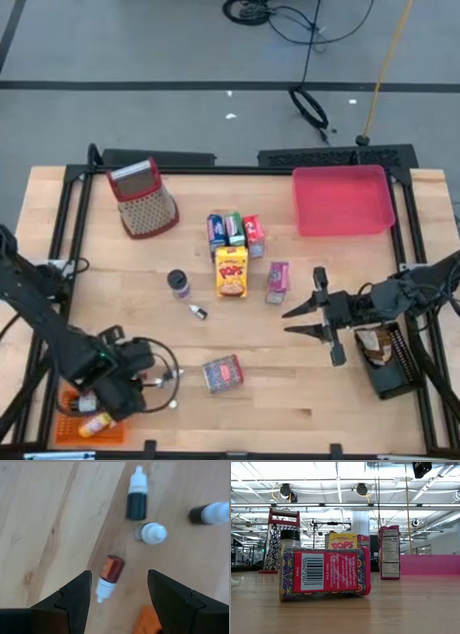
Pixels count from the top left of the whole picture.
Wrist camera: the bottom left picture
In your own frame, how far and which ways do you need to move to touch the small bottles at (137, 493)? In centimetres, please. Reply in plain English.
That's 2.0 centimetres to the right, 5.3 centimetres up and 5.5 centimetres forward.
